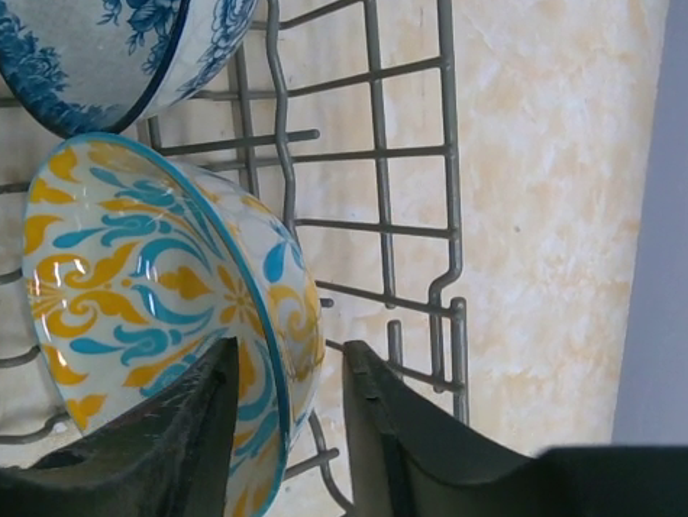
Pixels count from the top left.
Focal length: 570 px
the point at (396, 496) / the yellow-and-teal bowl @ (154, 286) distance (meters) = 0.156
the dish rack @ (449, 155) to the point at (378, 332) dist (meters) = 0.136
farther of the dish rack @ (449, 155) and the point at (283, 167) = point at (283, 167)
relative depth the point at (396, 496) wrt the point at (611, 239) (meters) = -0.393
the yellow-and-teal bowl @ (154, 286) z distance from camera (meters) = 0.202
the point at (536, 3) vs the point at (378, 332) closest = point at (378, 332)
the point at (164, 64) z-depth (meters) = 0.132
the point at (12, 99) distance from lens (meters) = 0.188
